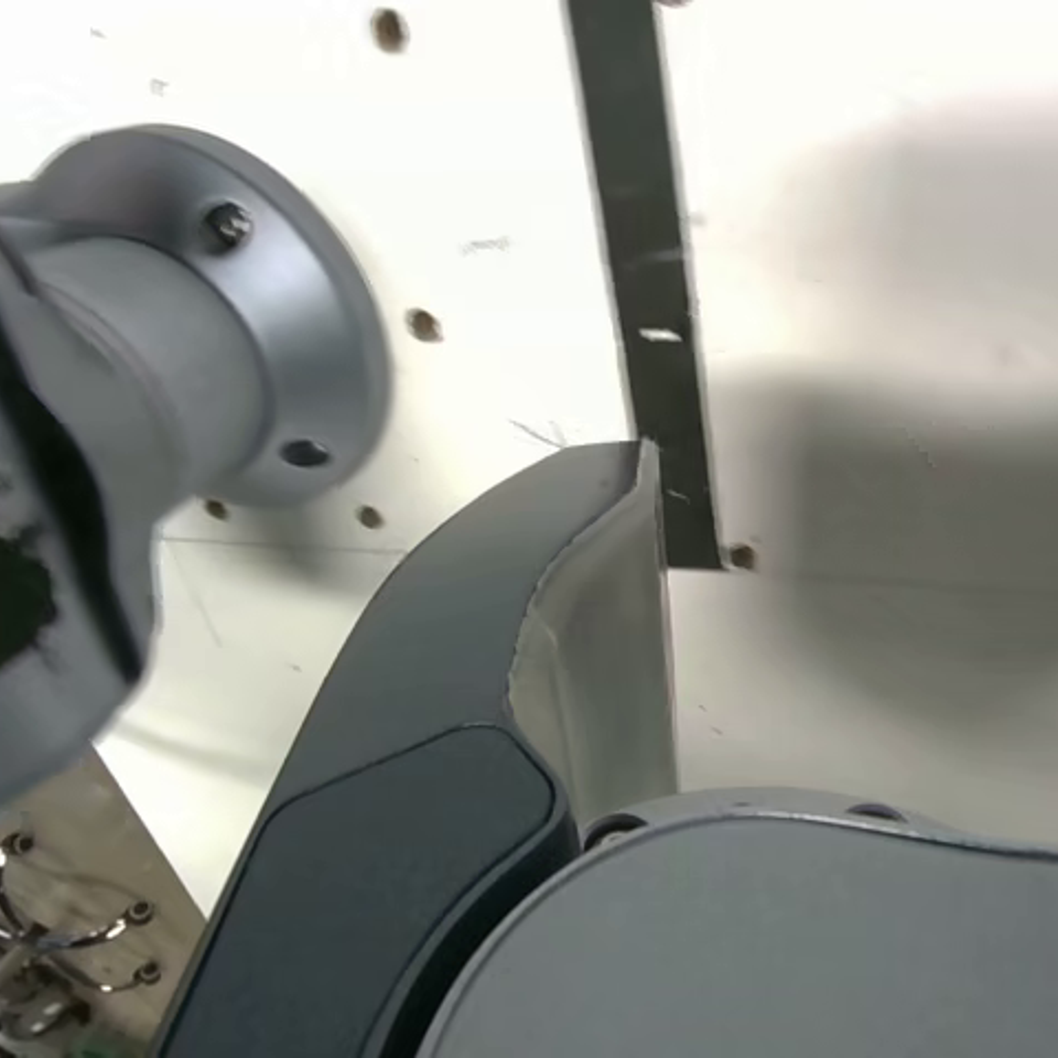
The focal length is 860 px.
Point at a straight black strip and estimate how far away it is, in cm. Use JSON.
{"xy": [642, 285], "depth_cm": 20.0}
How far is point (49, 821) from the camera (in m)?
2.069
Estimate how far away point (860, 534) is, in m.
0.221
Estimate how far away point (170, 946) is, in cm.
221.0
